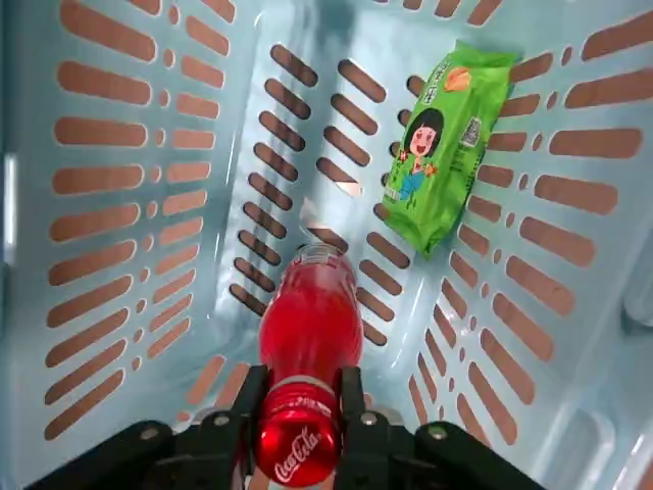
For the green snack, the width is five centimetres.
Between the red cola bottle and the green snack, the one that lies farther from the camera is the green snack.
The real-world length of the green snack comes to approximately twelve centimetres.
